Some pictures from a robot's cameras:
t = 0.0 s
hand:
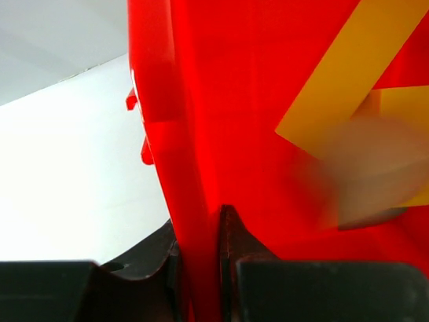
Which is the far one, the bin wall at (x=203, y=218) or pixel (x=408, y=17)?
Pixel (x=408, y=17)
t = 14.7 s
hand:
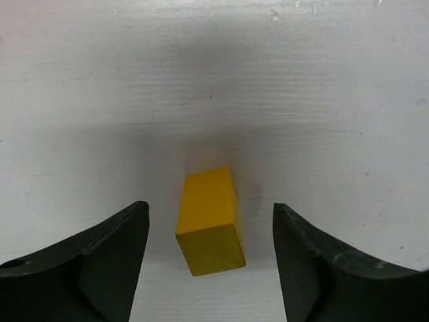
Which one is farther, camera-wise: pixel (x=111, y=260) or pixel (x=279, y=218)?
Pixel (x=279, y=218)
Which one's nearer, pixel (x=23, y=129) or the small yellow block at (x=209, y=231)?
The small yellow block at (x=209, y=231)
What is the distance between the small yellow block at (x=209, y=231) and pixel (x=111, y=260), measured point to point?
About 40mm
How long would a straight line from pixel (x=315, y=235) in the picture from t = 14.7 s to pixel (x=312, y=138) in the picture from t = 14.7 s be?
About 73mm
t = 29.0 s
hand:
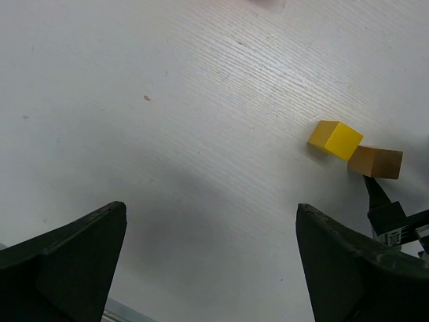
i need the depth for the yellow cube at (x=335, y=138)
About 250mm
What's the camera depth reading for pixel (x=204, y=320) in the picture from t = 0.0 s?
About 98mm
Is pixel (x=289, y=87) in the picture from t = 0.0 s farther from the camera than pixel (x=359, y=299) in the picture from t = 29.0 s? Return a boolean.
True
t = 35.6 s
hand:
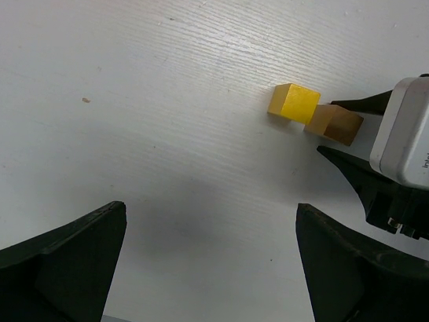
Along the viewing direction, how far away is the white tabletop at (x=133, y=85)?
About 273mm
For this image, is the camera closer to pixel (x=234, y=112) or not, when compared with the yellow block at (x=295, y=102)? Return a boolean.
False
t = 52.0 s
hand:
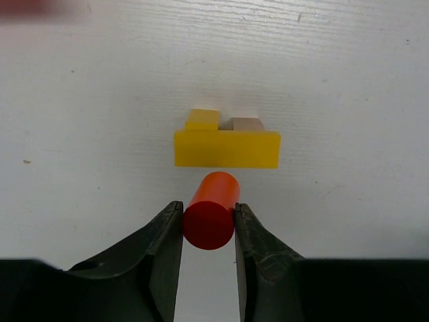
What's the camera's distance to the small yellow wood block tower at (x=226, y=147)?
About 220mm
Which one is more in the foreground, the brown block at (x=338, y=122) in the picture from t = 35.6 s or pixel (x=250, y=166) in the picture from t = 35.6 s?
The brown block at (x=338, y=122) in the picture from t = 35.6 s
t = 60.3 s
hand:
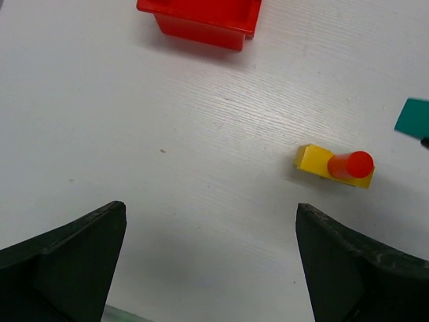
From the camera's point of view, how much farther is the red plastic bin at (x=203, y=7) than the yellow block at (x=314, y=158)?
About 68mm
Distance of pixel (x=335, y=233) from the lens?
About 100mm
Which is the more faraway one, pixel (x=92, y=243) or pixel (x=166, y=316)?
Pixel (x=166, y=316)
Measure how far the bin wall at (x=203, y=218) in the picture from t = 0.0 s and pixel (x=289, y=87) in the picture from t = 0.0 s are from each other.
About 113mm
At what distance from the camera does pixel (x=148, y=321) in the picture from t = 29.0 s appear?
About 345mm
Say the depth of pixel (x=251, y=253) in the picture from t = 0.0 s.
About 83mm
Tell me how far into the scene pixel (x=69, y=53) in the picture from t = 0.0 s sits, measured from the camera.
About 581mm
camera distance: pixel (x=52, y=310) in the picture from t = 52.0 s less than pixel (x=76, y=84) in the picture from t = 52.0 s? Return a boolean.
True
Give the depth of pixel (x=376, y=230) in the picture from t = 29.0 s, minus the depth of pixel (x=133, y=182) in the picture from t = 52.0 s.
-107mm
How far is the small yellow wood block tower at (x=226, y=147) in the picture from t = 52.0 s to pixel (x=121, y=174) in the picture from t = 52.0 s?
About 128mm
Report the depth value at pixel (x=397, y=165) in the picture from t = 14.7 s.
About 165mm
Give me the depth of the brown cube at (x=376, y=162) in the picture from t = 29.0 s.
About 252mm
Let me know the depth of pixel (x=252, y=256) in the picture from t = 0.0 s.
About 81mm
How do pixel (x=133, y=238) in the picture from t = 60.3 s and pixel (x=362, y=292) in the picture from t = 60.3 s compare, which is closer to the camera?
Pixel (x=362, y=292) in the picture from t = 60.3 s
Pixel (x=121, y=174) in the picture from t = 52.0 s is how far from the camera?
About 298mm
